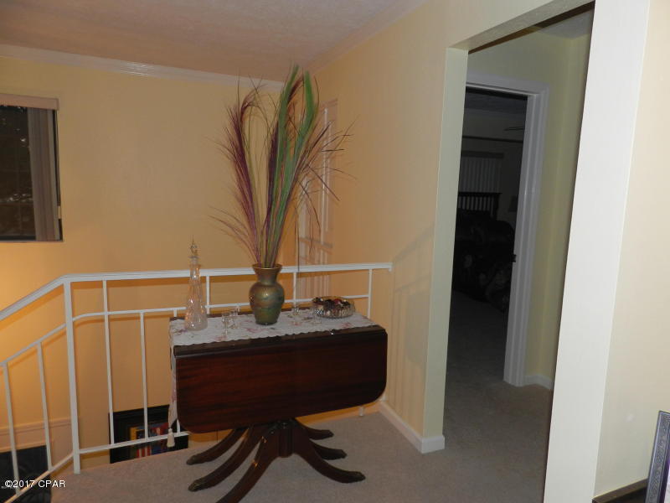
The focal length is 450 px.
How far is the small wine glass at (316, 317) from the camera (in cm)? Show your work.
Edges: (312, 305), (318, 326)
Physical span ≈ 10.1 cm
Span in the image = √((318 − 312)² + (326 − 305)²) = 22 px
Distance = focal length × physical span ÷ span in the image = 450 × 10.1 ÷ 22 = 206.6 cm
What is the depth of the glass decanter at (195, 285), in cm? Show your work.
Edges: (194, 242), (194, 330)
Physical span ≈ 39.1 cm
Span in the image = 330 − 242 = 88 px
Distance = focal length × physical span ÷ span in the image = 450 × 39.1 ÷ 88 = 199.9 cm
